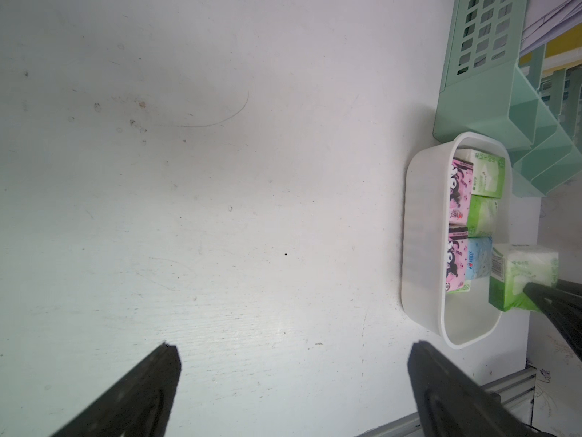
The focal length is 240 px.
L/R offset from the jaws to the light green pack at (487, 164) (cm; positive means right) = +25.3
the light green pack at (487, 164) along-axis distance ahead of gripper (cm) = 25.1
